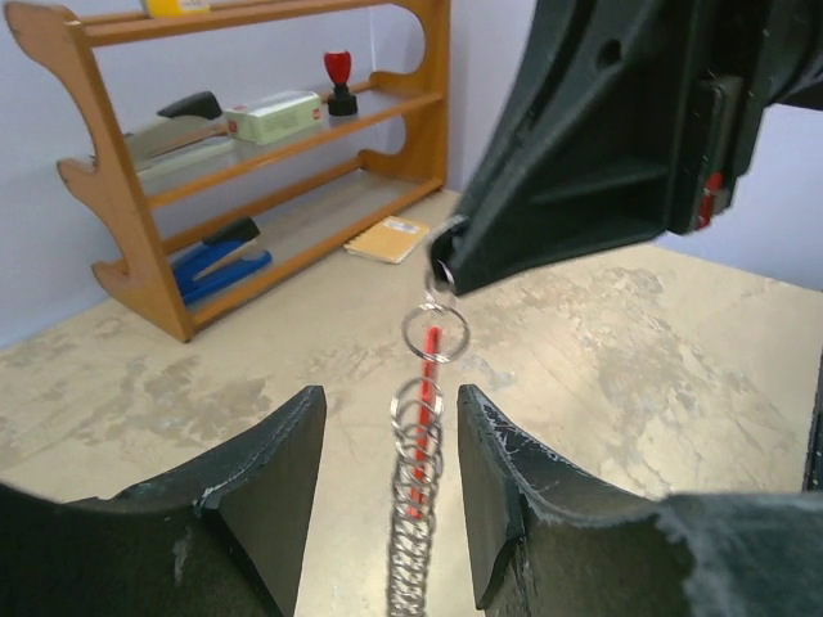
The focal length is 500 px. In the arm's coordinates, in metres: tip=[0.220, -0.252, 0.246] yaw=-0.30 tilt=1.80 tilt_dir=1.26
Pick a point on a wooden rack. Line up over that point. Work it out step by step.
Wooden rack: at (58, 39)
Spot straight below the gripper: below the image
Gap right in the image ≈ -0.252 m
Gap up in the image ≈ 0.313 m
Image right, in the arm's axes = (cos(yaw), sin(yaw)) = (cos(-0.30), sin(-0.30)) = (0.955, -0.296)
Image up, in the arm's axes = (-sin(yaw), cos(yaw)) = (0.296, 0.955)
Move = gap right × image right + gap up × image up = -0.252 × (0.955, -0.296) + 0.313 × (0.296, 0.955) = (-0.148, 0.374) m
Goal = tip + move = (0.220, -0.252) + (-0.148, 0.374) = (0.072, 0.122) m
Distance to move = √((-0.148)² + 0.374²) = 0.402 m
Already lined up (within 0.02 m)? 0.402 ≥ 0.02, so no
